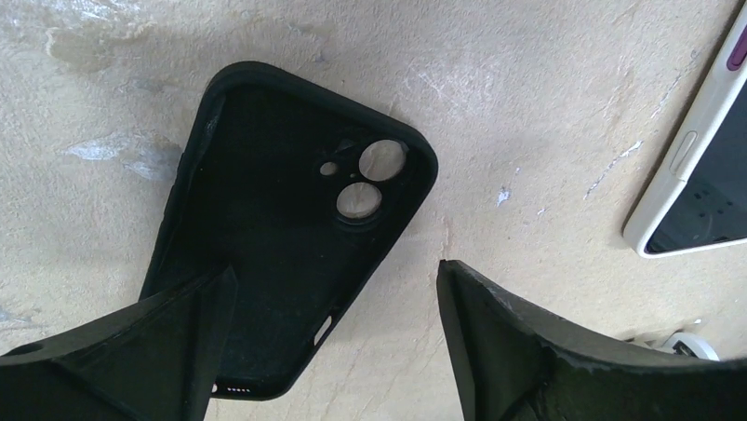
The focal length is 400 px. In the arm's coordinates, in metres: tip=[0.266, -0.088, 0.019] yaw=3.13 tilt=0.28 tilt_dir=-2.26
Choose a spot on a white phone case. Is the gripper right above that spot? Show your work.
White phone case: pixel (723, 83)
Spot straight below the gripper: (335, 257)
Gap right in the picture ≈ 0.131 m
Gap up in the picture ≈ 0.063 m
Picture right, in the arm's axes = (cos(yaw), sin(yaw)) = (cos(3.13), sin(3.13)) = (-1.000, 0.012)
Picture up, in the arm's axes = (-sin(yaw), cos(yaw)) = (-0.012, -1.000)
Move = gap right * picture right + gap up * picture up = 0.131 * (-1.000, 0.012) + 0.063 * (-0.012, -1.000) = (-0.132, -0.061) m
New position = tip + move = (0.266, -0.088) + (-0.132, -0.061) = (0.134, -0.149) m
Distance to move = sqrt((-0.132)^2 + (-0.061)^2) = 0.145 m
Lined up (within 0.02 m)? 0.145 >= 0.02, so no
